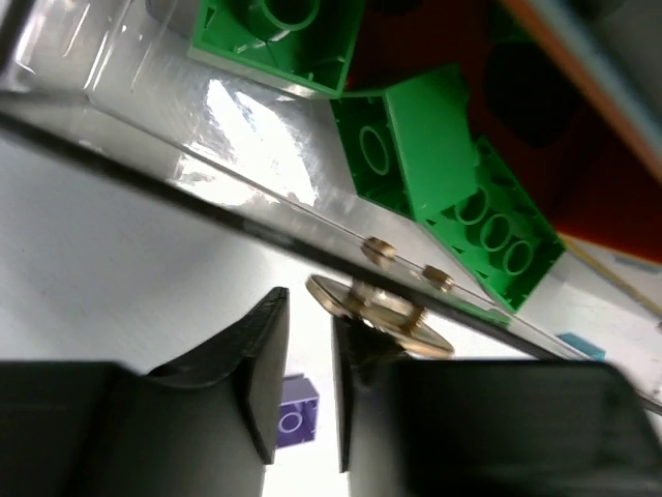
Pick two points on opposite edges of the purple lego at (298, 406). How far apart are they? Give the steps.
Physical size ≈ 3.8 cm
Opposite edges: (295, 443), (302, 375)
Size in pixels = √((302 - 295)² + (443 - 375)²) = 68 px
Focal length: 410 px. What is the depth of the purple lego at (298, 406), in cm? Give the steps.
Distance = focal length · physical size / size in pixels = 410 · 3.8 / 68 = 22.9 cm
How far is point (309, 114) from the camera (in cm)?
20.0
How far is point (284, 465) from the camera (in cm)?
26.4
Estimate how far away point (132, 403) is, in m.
0.035
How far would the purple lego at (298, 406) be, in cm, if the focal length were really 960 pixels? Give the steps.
Distance = focal length · physical size / size in pixels = 960 · 3.8 / 68 = 53.6 cm
